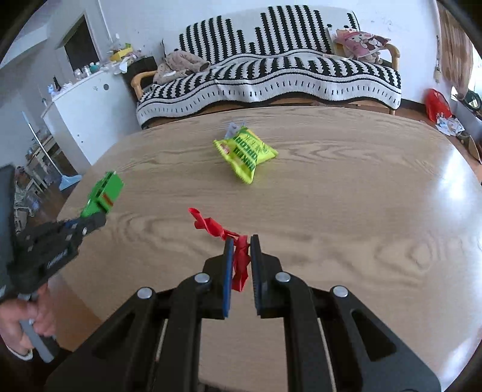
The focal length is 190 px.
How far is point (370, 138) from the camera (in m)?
0.286
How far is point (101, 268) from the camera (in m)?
0.220
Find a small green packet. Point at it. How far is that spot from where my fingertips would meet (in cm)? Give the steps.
Where the fingertips would meet: at (243, 248), depth ≈ 12.9 cm
Small green packet: at (245, 151), depth ≈ 25.4 cm
Ahead = object depth − fingertip depth = 25.4 − 12.9 = 12.5 cm
Right of the fingertips ≈ 0.3 cm
Down from the fingertips ≈ -10.0 cm
Distance = √(ahead² + right² + down²) = √(12.5² + 0.3² + (-10.0)²) = 16.0 cm
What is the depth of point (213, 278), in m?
0.077
